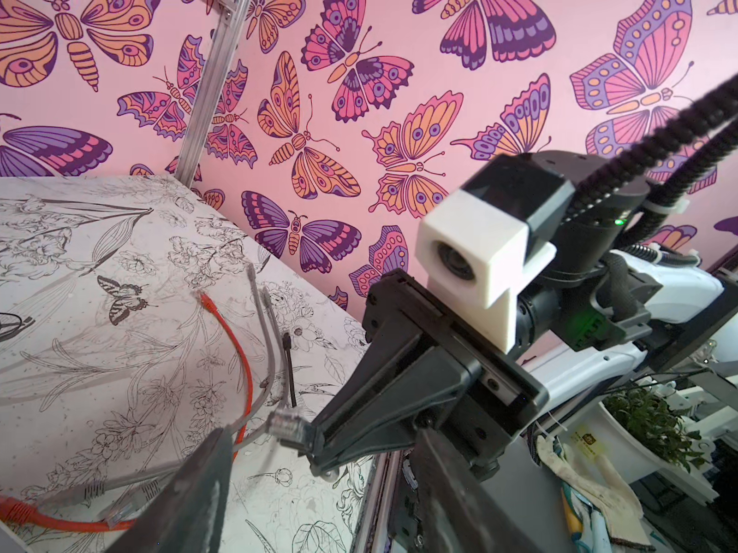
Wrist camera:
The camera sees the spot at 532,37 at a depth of 56.4 cm.
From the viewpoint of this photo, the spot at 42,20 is 37.4 cm away.
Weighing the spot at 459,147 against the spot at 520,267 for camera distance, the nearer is the spot at 520,267.
